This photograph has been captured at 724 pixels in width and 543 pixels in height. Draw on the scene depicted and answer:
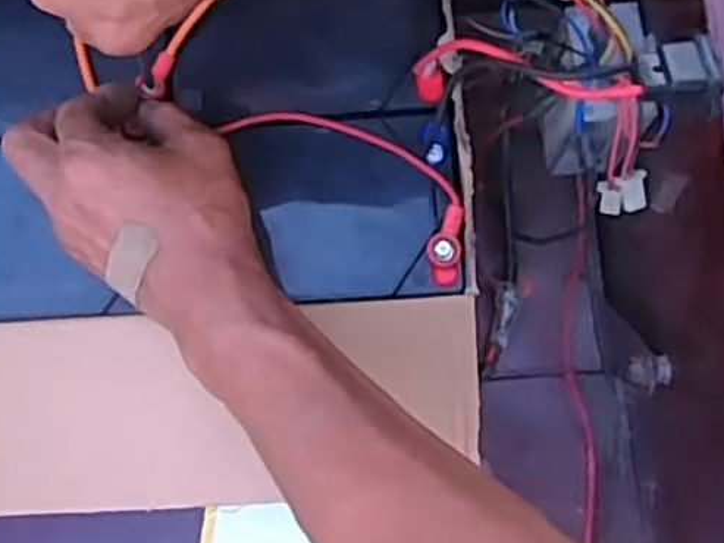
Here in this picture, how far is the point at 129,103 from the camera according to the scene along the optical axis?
0.48 metres

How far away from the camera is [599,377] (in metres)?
0.57

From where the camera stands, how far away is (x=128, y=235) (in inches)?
16.54

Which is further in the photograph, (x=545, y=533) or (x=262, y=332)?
(x=262, y=332)

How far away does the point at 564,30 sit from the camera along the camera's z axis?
1.609 feet

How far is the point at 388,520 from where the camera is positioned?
1.088ft

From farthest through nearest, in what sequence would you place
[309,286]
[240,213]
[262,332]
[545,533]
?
1. [309,286]
2. [240,213]
3. [262,332]
4. [545,533]

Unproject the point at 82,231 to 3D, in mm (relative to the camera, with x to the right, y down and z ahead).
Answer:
(-129, -19, 425)

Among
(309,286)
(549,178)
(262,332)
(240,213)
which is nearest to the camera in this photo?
(262,332)

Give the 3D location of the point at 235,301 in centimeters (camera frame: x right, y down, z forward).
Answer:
(-5.4, 1.3, 39.5)

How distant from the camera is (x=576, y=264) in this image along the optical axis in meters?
0.58

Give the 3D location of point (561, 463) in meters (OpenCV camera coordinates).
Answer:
(0.118, 0.113, 0.563)

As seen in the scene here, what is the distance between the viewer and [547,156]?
55.6 cm

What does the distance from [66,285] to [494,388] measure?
0.848ft

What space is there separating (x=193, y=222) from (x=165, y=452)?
123 mm

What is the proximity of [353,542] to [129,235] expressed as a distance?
0.571ft

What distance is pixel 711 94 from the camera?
392 millimetres

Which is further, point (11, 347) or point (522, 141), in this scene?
point (522, 141)

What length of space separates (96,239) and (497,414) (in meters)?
0.27

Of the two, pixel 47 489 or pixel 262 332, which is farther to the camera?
pixel 47 489

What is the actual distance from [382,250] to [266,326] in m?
0.11

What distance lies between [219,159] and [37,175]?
8.8 centimetres

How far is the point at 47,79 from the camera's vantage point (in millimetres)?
530
